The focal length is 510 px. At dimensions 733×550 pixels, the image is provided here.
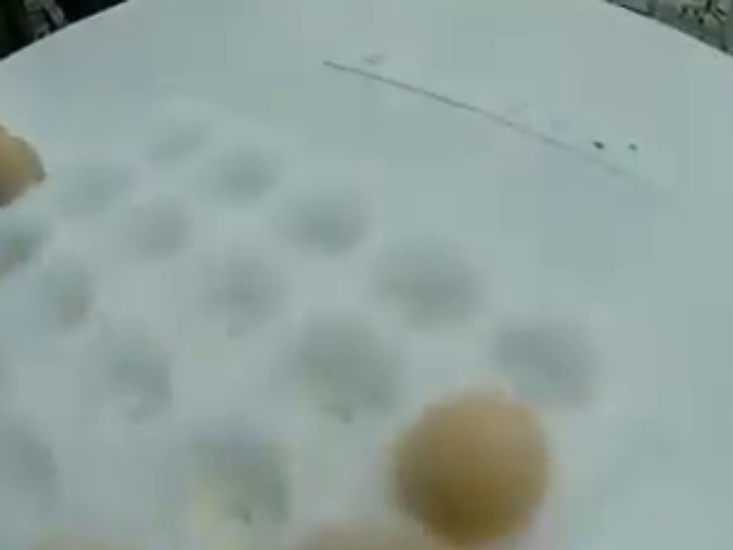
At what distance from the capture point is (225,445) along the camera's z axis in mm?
141

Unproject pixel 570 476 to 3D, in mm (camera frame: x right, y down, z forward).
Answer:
(71, 67, 154)

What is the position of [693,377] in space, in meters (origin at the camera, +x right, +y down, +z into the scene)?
(0.152, 0.043, 0.197)

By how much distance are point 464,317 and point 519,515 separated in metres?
0.079

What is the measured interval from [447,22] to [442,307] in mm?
453

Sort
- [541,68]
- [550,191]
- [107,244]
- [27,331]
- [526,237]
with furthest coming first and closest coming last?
[541,68]
[550,191]
[526,237]
[107,244]
[27,331]

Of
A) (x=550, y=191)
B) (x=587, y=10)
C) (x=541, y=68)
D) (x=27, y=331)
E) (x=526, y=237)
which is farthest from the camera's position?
(x=587, y=10)

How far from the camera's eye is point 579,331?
18.0 centimetres

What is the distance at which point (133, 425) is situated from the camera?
5.65 inches

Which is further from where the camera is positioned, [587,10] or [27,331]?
[587,10]

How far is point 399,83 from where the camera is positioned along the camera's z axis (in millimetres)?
386

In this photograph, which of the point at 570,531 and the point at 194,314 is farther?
the point at 194,314

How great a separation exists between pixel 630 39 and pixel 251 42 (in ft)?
1.595

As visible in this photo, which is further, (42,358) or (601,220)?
(601,220)

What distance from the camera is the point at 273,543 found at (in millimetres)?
120

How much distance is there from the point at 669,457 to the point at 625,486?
28mm

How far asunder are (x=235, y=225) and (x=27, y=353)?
102 mm

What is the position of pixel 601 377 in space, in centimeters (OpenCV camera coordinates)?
(9.1, 3.8, 17.8)

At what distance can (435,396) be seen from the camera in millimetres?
155

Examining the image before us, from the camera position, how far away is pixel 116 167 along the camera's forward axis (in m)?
0.244

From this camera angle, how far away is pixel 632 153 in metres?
0.335

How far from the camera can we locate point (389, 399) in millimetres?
155

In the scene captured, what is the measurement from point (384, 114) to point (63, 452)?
0.292 metres
